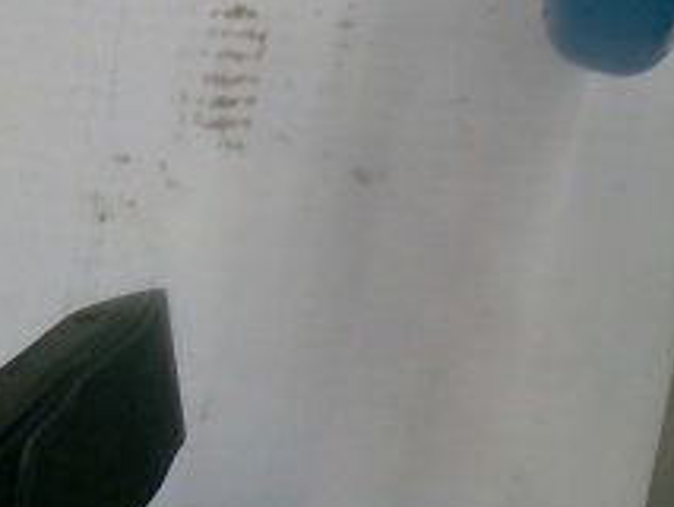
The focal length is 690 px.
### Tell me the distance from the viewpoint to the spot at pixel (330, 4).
Maybe 0.351 m.

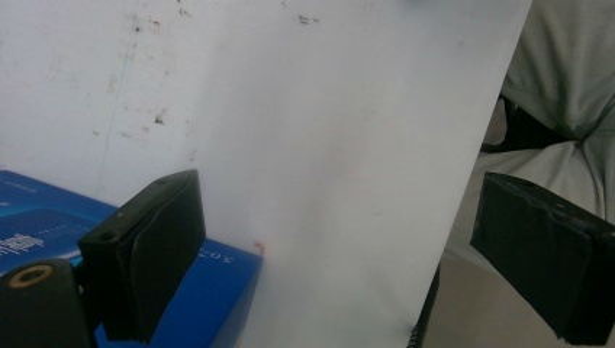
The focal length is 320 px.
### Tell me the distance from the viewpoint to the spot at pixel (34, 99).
Maybe 0.270 m.

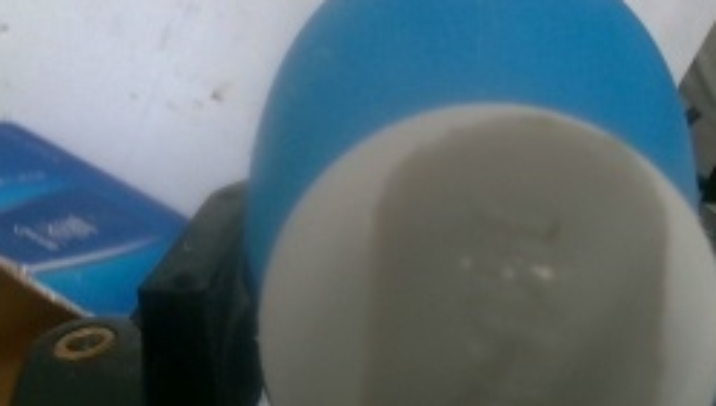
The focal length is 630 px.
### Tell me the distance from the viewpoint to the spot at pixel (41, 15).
Maybe 0.427 m.

